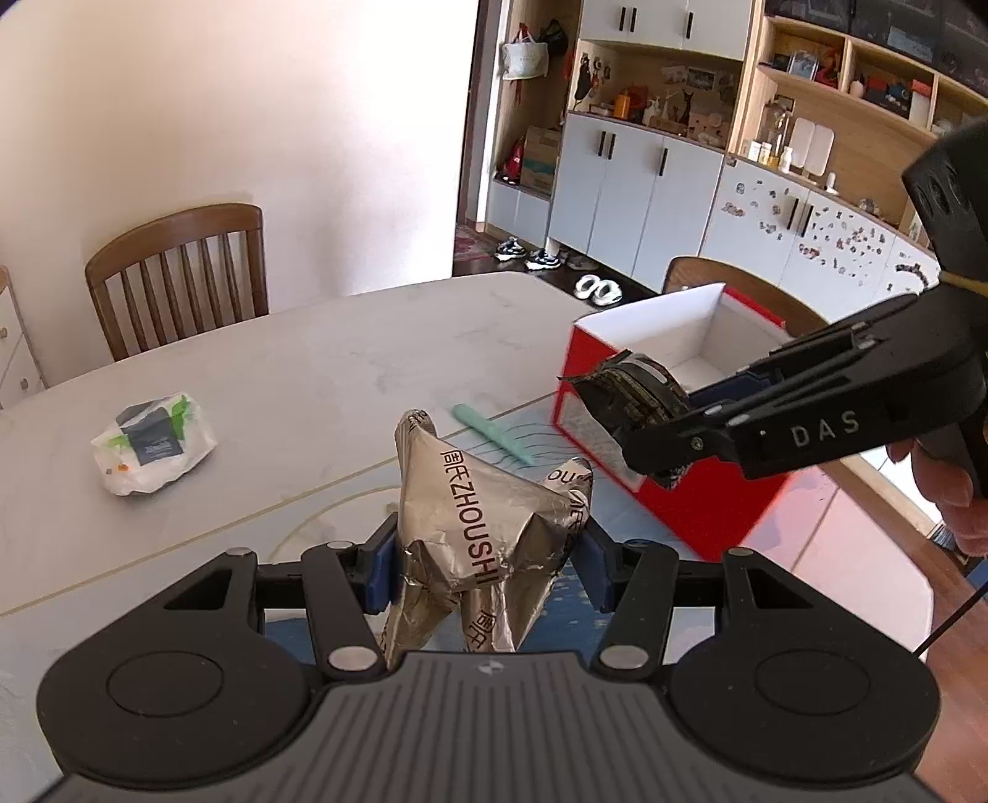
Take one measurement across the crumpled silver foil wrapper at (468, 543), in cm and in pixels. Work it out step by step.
Physical size ≈ 4.6 cm
Edge pixels: (396, 538), (569, 551)
Size in the image = √((569 - 396)² + (551 - 538)²) = 173 px
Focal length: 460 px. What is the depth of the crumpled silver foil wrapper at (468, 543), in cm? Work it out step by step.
Depth = focal length · physical size / size in the image = 460 · 4.6 / 173 = 12.2 cm
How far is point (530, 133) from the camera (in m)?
2.428
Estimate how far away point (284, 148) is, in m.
0.898
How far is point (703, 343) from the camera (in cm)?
54.1
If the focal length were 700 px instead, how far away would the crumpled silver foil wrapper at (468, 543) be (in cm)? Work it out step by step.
Depth = focal length · physical size / size in the image = 700 · 4.6 / 173 = 18.6 cm
